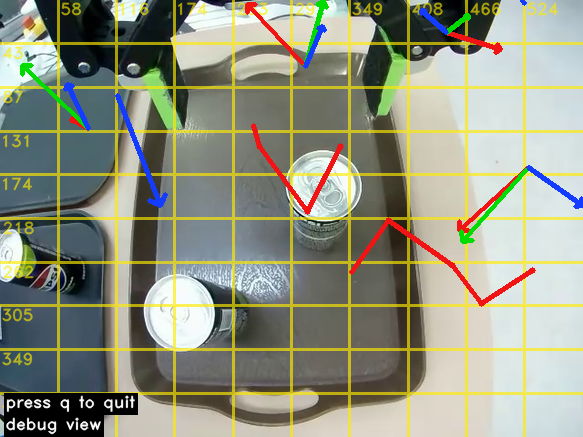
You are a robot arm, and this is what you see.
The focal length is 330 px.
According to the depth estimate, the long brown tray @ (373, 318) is 30.4 cm from the camera.
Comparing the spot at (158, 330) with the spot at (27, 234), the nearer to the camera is the spot at (158, 330).
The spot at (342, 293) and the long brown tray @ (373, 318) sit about 3.9 cm from each other.
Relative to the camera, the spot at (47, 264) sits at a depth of 26.5 cm.
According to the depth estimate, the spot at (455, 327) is 29.6 cm from the camera.
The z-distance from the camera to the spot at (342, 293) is 31.3 cm.
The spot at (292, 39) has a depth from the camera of 41.9 cm.
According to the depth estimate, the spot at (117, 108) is 40.3 cm from the camera.
